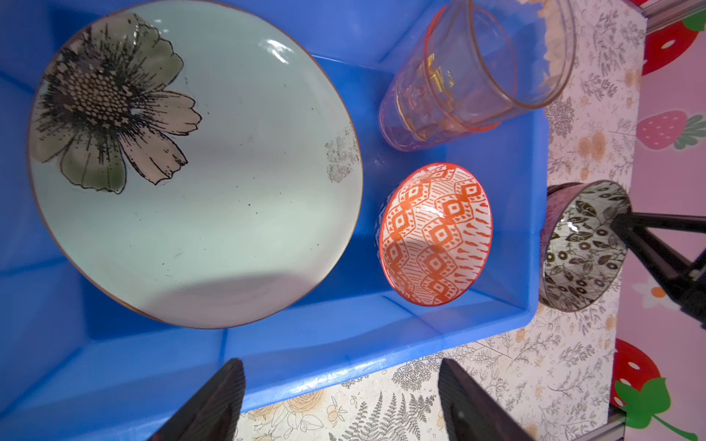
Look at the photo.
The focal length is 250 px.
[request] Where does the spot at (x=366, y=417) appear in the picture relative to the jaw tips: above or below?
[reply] Below.
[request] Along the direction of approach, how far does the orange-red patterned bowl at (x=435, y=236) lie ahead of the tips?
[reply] Approx. 0.172 m.
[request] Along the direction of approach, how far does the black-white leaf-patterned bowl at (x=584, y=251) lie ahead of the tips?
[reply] Approx. 0.165 m.
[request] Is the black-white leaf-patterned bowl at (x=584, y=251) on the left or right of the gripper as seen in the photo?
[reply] Right.
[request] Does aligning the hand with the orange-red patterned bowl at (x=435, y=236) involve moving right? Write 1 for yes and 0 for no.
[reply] 1
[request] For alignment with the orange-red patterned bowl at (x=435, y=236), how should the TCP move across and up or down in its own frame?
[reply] Right 0.102 m and down 0.036 m.
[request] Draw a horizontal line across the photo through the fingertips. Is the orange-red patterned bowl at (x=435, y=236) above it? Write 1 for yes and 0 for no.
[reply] 1.
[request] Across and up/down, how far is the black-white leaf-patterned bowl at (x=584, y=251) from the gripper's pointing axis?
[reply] Right 0.266 m and down 0.050 m.
